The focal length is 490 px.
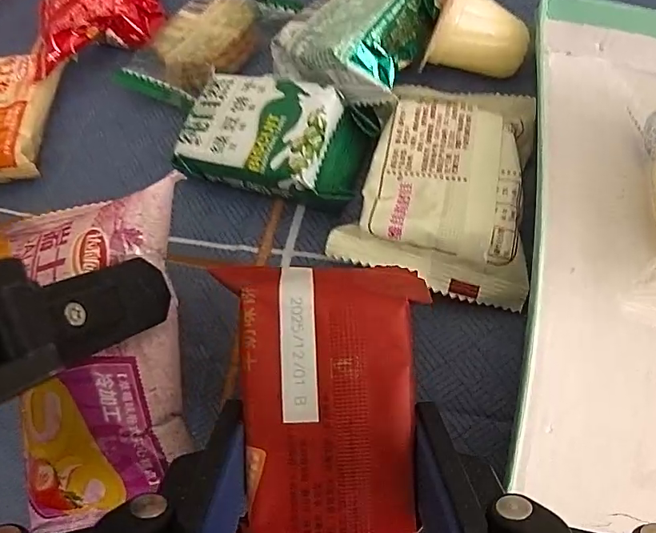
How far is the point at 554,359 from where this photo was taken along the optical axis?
0.14 metres

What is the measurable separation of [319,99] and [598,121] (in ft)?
0.35

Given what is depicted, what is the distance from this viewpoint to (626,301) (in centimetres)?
14.1

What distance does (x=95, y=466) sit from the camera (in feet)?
0.34

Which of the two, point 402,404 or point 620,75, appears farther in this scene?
point 620,75

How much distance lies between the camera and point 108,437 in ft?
0.34

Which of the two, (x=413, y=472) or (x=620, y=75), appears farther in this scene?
(x=620, y=75)

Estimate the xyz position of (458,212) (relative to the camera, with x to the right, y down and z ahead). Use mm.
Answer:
(41, -17, 148)

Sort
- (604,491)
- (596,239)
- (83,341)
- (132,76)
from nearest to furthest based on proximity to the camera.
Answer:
(83,341) < (604,491) < (596,239) < (132,76)

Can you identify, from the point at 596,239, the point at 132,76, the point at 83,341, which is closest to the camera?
the point at 83,341

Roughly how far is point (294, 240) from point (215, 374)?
56 mm

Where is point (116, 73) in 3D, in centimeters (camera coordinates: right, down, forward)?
(-10.9, -10.1, 22.3)

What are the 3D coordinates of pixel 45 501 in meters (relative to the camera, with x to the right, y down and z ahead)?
(-0.073, 0.060, 0.101)

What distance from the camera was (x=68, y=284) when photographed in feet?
0.32

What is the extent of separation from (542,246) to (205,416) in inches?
4.84

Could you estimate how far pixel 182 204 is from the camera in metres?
0.20

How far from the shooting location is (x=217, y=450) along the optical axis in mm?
94

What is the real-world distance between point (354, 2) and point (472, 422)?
0.16 meters

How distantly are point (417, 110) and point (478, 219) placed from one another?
0.05 m

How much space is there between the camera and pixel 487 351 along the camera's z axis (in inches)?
5.86

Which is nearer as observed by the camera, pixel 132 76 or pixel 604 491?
pixel 604 491

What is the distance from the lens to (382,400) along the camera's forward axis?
0.345 feet

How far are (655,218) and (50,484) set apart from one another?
20.1cm
